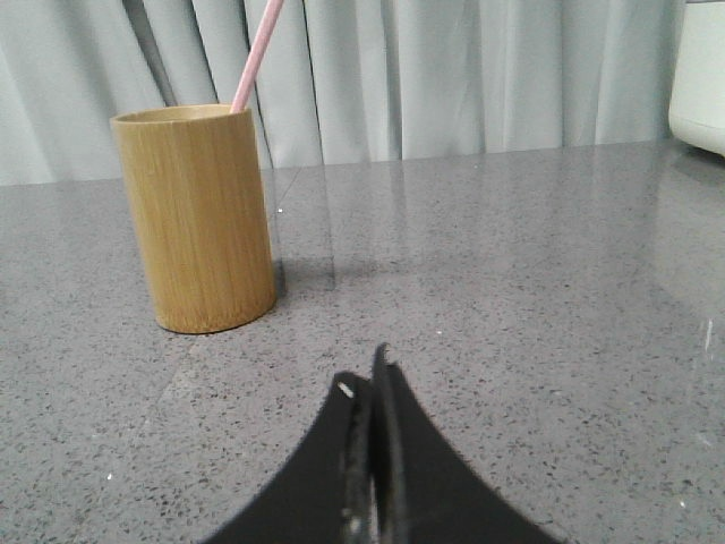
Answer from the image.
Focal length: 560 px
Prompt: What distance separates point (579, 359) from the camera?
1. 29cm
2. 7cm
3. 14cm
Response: 1

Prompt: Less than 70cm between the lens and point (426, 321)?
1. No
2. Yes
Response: 2

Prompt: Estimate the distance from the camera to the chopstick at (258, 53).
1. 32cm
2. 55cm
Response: 1

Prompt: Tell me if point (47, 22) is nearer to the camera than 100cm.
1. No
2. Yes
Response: 2

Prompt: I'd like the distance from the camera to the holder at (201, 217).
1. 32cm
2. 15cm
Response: 1

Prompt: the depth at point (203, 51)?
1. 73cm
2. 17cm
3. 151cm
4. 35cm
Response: 1

